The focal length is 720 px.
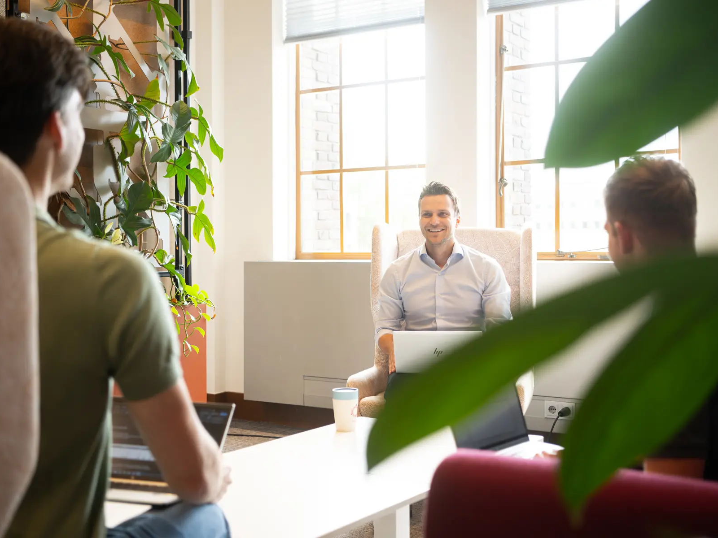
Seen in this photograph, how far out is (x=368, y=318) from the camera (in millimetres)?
4364

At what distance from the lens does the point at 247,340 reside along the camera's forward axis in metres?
4.81

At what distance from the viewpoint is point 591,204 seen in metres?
4.04

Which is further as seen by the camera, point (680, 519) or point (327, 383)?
point (327, 383)

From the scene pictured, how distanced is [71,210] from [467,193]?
2169mm

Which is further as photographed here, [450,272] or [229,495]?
[450,272]

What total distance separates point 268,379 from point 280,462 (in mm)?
2700

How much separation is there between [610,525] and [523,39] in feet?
12.7

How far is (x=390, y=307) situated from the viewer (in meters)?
3.44

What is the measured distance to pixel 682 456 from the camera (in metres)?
1.08

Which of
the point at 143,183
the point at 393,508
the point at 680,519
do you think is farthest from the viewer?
the point at 143,183

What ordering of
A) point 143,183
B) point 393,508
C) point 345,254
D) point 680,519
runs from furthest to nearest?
point 345,254
point 143,183
point 393,508
point 680,519

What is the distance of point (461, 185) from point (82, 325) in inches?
138

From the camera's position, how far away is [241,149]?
499 centimetres

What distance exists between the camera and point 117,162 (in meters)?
3.48

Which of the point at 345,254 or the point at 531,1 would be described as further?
the point at 345,254

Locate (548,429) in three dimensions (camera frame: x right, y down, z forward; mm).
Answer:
(1008, 853, 3825)

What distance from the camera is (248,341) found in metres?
4.81

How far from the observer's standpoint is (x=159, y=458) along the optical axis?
39.9 inches

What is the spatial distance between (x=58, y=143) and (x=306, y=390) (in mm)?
3642

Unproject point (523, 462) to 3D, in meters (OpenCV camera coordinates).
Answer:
(0.21, 0.25, 0.93)

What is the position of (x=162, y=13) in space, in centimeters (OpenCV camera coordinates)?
(-107, -139, 392)

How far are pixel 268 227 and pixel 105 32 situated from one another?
170 cm
